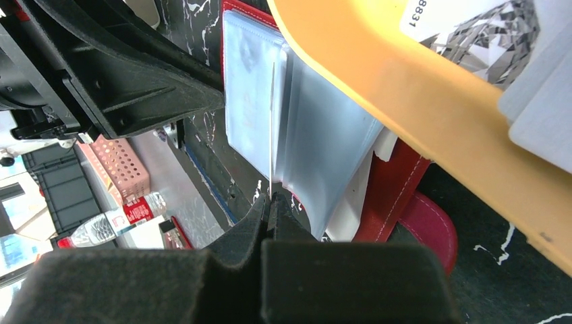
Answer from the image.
How far away does the point at (43, 39) sit from the point where this was shot? Report lengths in centimetres.
16.4
Which sits further from the lens, the point at (237, 67) or the point at (488, 281)?
point at (237, 67)
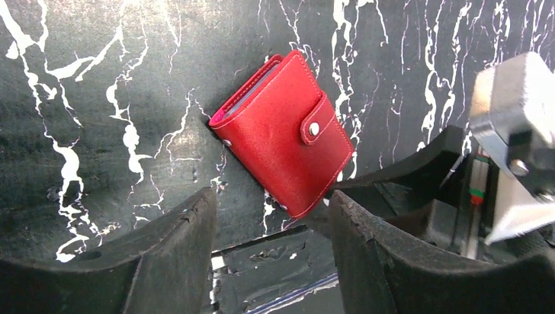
How far away does the point at (264, 300) sit from the point where this was shot? Report lengths in centimetres.
28.3
Which sits further from the lens, the point at (368, 169) or the point at (209, 254)?
point at (368, 169)
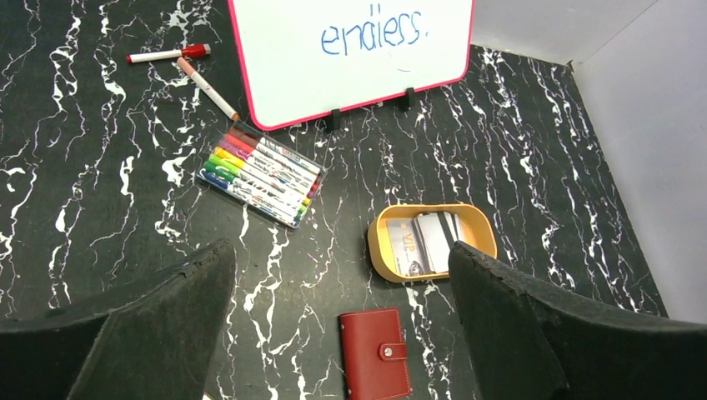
How far away does the point at (55, 257) sit from the point where this was shot? Report lengths in centimetres.
38.0
Which sits further from the lens, the point at (631, 170) or the point at (423, 284)?
point at (631, 170)
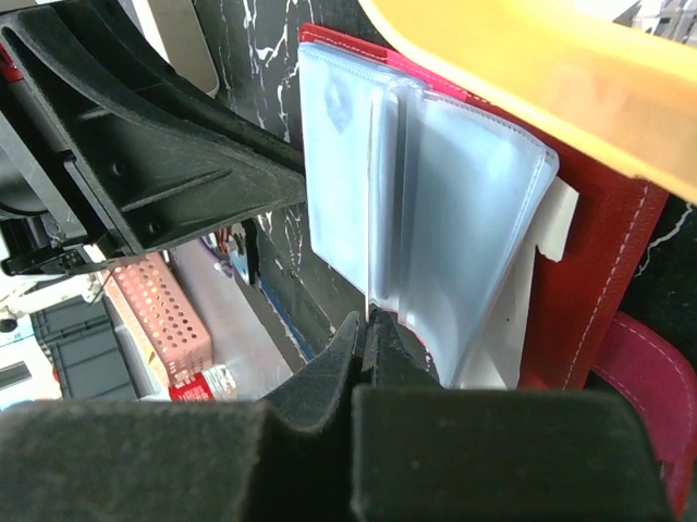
How far away does the point at (522, 110) sit from the point where this was shot? Report lengths in centimetres.
6.7
Which sits further from the lens, the point at (284, 305) or the point at (489, 153)?
point at (284, 305)
